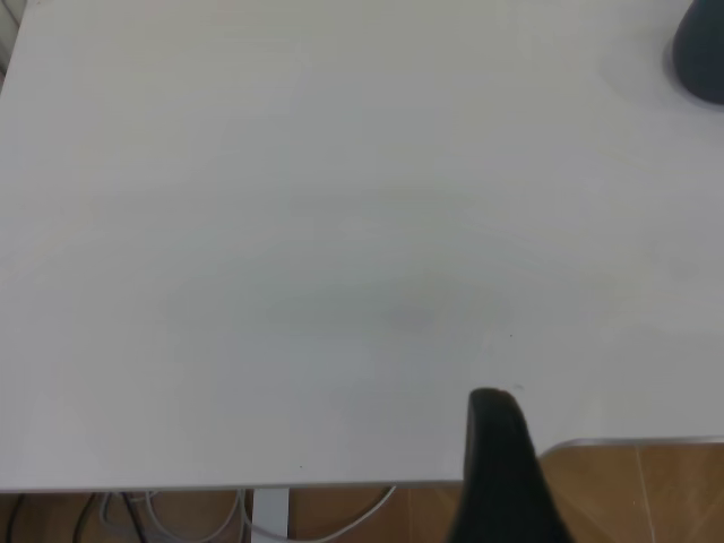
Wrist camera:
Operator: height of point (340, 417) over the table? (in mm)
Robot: It's 0 mm up.
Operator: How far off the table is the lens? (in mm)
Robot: It's 457 mm up.
